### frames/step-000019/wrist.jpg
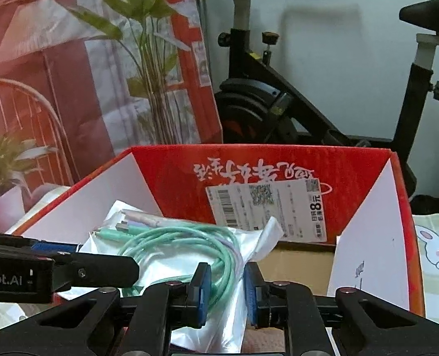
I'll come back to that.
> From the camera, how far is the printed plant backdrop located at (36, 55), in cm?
54.3
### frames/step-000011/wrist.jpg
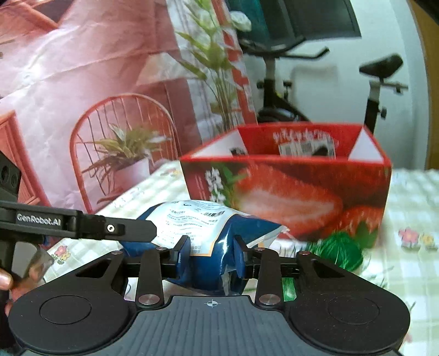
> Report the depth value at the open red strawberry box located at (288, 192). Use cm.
24.8
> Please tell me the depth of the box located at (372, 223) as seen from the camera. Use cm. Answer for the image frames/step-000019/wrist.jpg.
22.6
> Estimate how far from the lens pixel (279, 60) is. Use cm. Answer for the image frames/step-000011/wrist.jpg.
112.6
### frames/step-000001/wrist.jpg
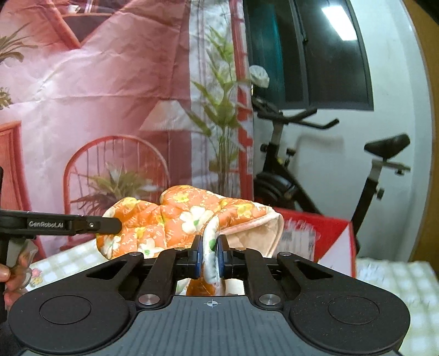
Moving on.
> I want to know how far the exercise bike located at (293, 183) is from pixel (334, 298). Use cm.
109.1
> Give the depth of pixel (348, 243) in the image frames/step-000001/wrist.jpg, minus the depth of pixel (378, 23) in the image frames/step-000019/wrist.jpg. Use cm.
-59.1
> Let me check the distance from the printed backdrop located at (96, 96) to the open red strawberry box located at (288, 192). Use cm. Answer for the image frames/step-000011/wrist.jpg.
63.5
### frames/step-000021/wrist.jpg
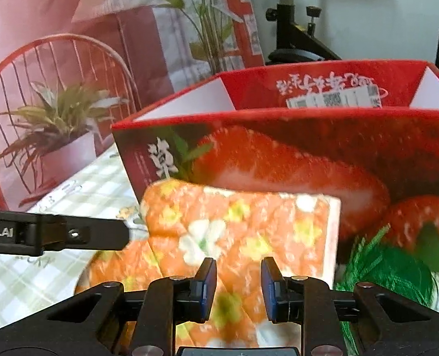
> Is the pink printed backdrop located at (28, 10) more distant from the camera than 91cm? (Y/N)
N
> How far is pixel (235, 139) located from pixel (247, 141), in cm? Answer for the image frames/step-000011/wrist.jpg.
3.6
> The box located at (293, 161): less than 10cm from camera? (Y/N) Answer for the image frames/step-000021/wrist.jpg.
N
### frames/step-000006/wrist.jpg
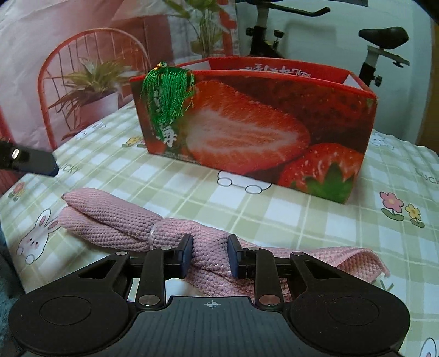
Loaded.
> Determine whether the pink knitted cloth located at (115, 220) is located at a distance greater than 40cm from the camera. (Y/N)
N
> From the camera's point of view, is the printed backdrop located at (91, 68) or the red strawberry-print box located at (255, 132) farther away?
printed backdrop
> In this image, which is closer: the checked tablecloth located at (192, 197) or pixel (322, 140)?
pixel (322, 140)
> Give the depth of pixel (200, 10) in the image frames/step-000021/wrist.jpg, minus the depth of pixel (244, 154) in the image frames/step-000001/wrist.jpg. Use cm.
-23.2
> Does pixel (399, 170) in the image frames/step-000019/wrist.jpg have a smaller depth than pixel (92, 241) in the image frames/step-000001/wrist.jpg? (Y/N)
Y
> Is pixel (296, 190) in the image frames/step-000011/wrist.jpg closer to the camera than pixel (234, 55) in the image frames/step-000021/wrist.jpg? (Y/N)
Y
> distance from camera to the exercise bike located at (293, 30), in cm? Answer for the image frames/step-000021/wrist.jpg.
99.2
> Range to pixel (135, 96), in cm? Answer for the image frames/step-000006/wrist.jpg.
26.3
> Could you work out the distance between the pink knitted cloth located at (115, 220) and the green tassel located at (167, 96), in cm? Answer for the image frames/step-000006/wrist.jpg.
15.0
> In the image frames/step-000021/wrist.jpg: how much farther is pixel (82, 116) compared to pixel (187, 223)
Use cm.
42.9
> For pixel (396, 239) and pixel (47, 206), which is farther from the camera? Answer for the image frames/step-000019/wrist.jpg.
pixel (47, 206)
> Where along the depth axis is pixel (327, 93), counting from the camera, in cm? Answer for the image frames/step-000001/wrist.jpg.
112.4
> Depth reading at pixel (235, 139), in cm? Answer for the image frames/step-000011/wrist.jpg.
47.0
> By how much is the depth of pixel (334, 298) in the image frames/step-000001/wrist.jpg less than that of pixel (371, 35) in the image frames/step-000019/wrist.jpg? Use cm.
85.4
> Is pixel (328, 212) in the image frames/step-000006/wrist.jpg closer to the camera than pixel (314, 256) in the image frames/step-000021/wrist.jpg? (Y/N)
N
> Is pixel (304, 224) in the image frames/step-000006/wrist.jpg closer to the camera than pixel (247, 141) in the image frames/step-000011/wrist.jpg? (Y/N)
Y
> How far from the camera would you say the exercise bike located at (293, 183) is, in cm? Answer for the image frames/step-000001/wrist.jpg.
105.9
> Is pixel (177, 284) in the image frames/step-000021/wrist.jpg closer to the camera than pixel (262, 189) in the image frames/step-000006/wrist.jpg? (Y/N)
Y
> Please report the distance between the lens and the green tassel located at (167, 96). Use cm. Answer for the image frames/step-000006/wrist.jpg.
21.7
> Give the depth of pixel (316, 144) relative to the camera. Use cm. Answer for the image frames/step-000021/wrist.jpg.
18.9
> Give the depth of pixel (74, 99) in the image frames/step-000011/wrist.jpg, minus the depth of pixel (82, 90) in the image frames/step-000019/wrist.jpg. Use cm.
-15.9
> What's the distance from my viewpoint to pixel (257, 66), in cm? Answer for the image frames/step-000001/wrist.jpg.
139.9
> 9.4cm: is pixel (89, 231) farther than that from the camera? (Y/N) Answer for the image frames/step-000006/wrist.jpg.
Y
